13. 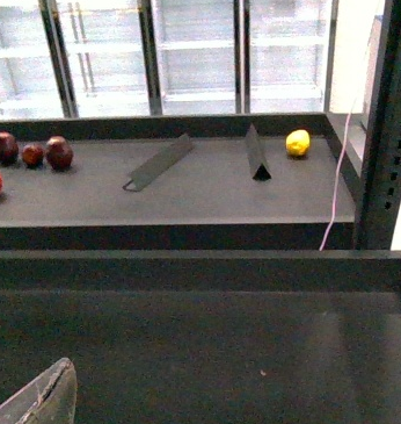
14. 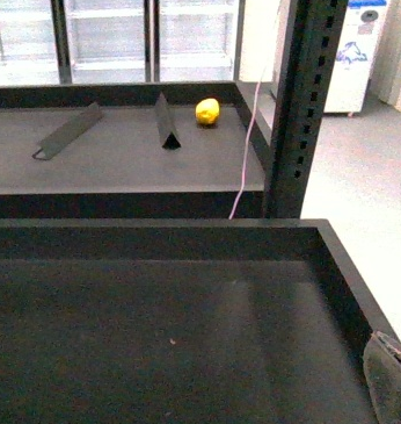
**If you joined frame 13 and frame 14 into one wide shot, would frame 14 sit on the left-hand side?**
no

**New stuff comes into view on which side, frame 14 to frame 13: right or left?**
left

